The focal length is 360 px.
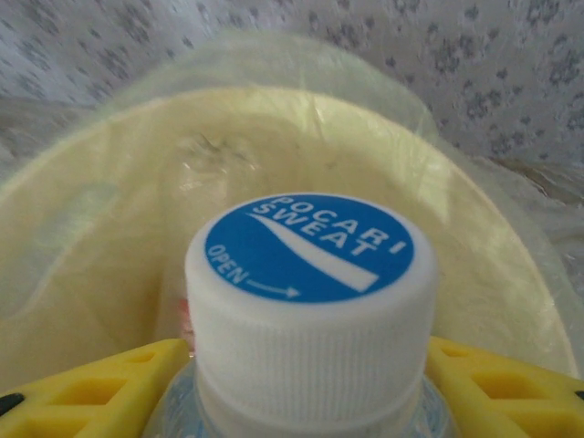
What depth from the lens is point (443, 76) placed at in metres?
0.388

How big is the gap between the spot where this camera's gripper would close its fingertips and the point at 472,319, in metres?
0.117

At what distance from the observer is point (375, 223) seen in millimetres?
70

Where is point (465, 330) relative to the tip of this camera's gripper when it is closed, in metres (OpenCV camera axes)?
(0.086, 0.021, 0.084)

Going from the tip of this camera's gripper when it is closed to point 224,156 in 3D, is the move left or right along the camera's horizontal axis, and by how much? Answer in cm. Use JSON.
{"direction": "left", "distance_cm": 4.0}

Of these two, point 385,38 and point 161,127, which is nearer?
point 161,127

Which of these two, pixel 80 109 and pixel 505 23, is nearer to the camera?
pixel 505 23

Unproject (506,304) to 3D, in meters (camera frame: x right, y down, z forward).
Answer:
(0.090, 0.036, 0.149)

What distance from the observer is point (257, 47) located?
183 mm

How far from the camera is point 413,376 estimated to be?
0.199 feet

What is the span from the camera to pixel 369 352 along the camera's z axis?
2.04 inches

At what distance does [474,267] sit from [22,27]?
1.834 ft

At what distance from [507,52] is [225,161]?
12.53 inches

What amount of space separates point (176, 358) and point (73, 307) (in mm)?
189

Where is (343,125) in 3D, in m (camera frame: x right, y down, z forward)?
(0.026, -0.049, 0.186)

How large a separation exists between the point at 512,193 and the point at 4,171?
0.728 metres

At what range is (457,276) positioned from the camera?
0.177 meters

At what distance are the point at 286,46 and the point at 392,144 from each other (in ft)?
0.244

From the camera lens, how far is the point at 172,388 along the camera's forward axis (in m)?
0.072

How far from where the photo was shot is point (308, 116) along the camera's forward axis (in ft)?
0.616

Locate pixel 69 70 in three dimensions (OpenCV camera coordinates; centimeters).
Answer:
(-31.0, -20.7, 49.0)

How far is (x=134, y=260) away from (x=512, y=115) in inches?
17.30

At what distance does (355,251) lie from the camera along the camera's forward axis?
0.203 feet

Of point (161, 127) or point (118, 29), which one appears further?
point (118, 29)

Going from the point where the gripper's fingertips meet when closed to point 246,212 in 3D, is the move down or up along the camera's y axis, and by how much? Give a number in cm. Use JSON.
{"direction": "up", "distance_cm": 3.7}

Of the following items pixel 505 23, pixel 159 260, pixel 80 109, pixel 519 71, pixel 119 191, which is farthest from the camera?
pixel 80 109

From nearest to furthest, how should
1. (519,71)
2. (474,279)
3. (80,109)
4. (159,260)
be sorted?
(474,279) → (159,260) → (519,71) → (80,109)
